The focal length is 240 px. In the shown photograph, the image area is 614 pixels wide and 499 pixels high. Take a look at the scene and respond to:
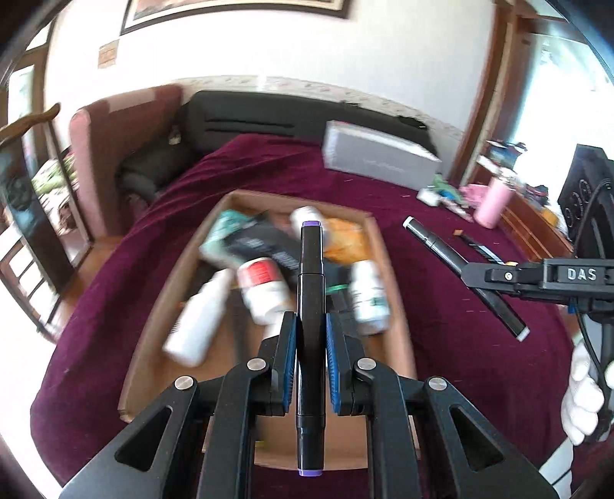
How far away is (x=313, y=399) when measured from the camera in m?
0.096

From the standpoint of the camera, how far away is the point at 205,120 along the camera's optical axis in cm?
123.8

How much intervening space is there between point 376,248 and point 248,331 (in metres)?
0.179

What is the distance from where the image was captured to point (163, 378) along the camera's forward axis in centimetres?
14.5

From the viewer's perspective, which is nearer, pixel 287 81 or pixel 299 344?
pixel 299 344

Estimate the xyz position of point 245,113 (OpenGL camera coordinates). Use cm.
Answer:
(-40.4, 93.8, -126.7)

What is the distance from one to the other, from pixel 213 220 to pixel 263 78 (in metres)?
1.623

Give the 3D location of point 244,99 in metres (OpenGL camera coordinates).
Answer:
(-0.415, 1.042, -1.240)

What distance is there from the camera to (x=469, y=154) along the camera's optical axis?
4.430 ft

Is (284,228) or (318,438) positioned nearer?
(318,438)

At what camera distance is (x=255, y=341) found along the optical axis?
18.8 centimetres

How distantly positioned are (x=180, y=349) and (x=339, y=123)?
680mm

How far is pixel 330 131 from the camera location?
553mm

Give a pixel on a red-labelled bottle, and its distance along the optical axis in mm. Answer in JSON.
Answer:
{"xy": [264, 288], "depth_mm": 197}

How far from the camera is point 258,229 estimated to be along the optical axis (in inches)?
9.17

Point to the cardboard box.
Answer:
(388, 269)

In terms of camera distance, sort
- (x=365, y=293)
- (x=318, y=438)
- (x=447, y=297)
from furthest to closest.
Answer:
(x=447, y=297) → (x=365, y=293) → (x=318, y=438)

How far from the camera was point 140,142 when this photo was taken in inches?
38.93

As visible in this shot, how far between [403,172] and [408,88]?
4.647 feet
